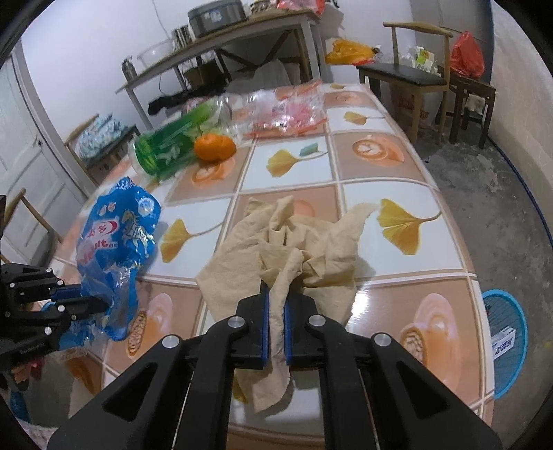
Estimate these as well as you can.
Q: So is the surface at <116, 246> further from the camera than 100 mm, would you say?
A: Yes
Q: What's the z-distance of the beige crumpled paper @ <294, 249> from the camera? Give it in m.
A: 0.107
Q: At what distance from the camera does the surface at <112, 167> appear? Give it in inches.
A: 43.9
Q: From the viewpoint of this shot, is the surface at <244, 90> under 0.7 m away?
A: No
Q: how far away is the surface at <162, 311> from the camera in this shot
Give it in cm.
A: 14.6
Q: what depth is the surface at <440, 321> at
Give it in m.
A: 0.093
